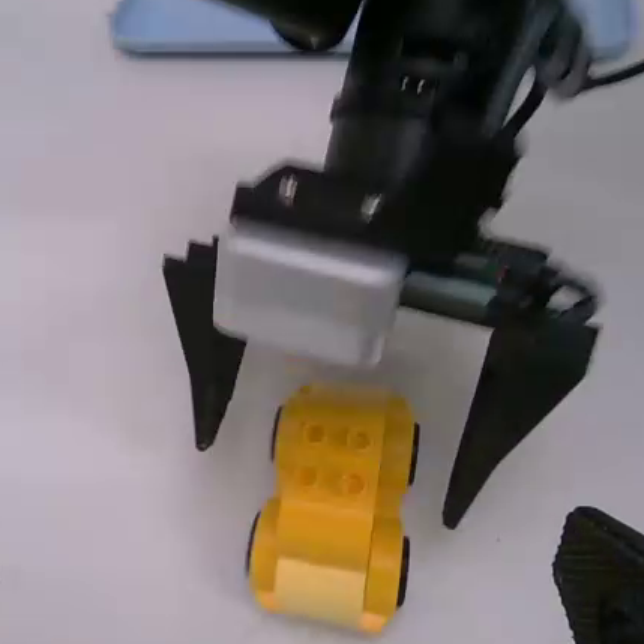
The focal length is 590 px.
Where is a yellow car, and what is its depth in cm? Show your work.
Position in the image: (329, 547)
Endpoints: (317, 617), (363, 389)
Size in pixels = √((363 - 317)² + (617 - 389)²) = 233 px
Physical size ≈ 8.7 cm
Distance from the camera = focal length · physical size / size in pixels = 590 · 8.7 / 233 = 22.0 cm
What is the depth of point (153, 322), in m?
0.314
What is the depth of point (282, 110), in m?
0.394
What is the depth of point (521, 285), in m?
0.172
